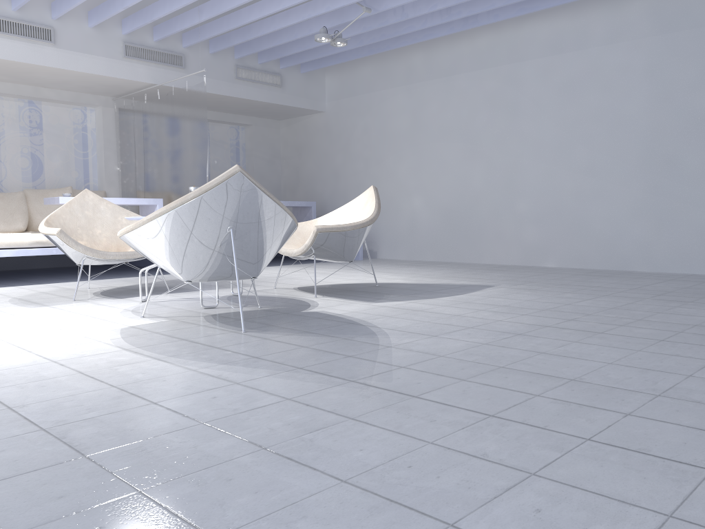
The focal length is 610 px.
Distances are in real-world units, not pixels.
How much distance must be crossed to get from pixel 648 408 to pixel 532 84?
209 inches

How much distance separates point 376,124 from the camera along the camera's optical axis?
7822 mm

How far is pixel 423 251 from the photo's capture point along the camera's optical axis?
742cm

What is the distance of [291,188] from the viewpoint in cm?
907

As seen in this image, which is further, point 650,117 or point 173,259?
point 650,117

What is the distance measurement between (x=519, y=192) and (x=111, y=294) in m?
4.21

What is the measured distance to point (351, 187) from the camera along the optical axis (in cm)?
821

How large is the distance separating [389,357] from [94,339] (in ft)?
4.32

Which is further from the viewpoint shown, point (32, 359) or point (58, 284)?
point (58, 284)

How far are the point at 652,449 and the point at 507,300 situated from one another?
244 centimetres

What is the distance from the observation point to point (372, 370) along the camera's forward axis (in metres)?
2.05

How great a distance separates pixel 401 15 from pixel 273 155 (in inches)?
142

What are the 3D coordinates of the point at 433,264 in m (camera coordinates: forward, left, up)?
(6.83, -0.91, 0.00)

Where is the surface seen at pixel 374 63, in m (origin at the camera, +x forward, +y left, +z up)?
(7.79, -0.28, 2.57)

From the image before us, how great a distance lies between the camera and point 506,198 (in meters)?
6.60

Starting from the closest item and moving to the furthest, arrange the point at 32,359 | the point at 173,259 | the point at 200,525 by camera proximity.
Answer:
the point at 200,525 → the point at 32,359 → the point at 173,259

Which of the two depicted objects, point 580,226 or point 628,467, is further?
point 580,226

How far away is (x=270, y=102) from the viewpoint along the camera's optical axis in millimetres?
7790

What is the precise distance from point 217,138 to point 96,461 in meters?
7.78

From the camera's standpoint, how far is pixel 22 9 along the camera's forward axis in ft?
18.6

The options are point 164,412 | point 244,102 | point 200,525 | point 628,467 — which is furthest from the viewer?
point 244,102

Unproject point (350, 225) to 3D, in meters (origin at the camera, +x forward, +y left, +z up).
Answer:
(3.96, 0.01, 0.25)

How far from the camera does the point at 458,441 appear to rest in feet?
4.55
